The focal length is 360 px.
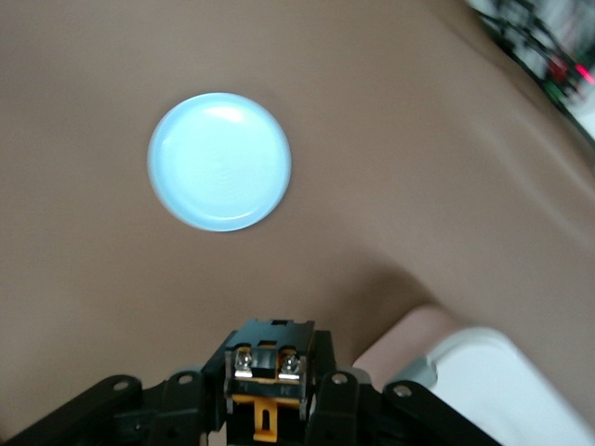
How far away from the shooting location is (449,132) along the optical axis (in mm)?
524

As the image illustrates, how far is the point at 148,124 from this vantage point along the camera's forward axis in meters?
0.49

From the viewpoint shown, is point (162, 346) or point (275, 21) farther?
point (162, 346)

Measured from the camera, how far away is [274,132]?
492 mm

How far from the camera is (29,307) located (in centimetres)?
52.3

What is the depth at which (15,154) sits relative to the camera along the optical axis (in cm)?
48.1

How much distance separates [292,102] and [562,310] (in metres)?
0.56

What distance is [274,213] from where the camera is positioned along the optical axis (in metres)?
0.53

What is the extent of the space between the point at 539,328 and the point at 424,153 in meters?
0.36

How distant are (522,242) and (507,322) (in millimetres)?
137

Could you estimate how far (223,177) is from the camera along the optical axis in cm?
50.5

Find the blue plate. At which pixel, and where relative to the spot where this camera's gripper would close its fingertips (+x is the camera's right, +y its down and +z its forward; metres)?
(219, 161), offset (-0.102, -0.154, 0.337)

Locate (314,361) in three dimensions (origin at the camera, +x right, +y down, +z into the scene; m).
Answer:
(0.005, 0.051, 0.135)

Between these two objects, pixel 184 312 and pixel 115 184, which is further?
pixel 184 312

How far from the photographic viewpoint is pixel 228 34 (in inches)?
18.68

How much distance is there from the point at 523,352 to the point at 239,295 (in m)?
0.49

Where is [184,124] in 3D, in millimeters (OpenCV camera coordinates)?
(-157, -139, 488)

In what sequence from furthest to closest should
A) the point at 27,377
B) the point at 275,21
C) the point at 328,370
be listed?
1. the point at 27,377
2. the point at 275,21
3. the point at 328,370
